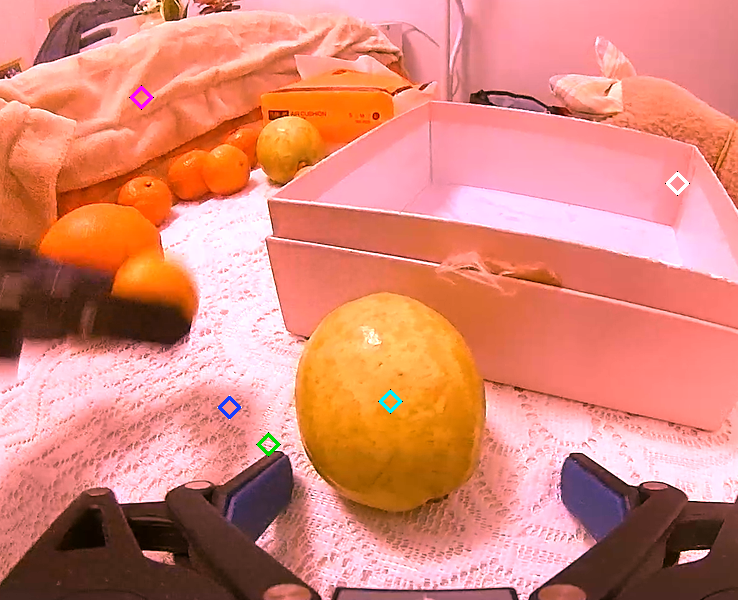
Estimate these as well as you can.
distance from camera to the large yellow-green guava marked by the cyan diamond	10.5 cm
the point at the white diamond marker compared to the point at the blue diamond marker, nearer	the point at the blue diamond marker
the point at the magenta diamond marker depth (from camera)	37.0 cm
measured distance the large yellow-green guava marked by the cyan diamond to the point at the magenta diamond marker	40.6 cm
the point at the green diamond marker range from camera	16.5 cm
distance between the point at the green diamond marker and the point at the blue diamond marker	2.8 cm
